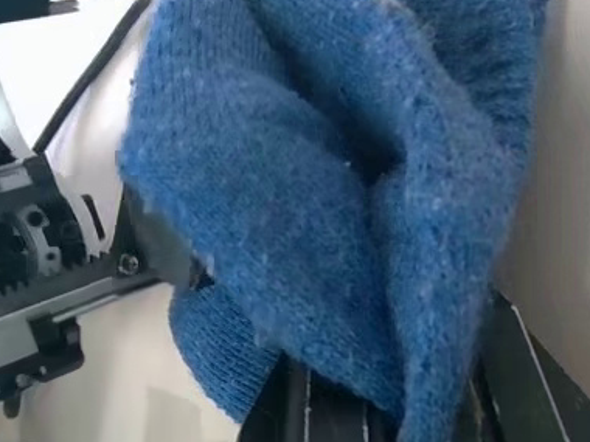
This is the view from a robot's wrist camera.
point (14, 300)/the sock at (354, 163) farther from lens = Point (14, 300).
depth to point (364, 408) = 6.1 cm.
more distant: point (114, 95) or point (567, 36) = Point (114, 95).
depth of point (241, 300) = 6.6 cm.
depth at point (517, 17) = 8.1 cm.
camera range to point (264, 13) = 8.5 cm.
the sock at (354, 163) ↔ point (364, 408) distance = 3.1 cm.
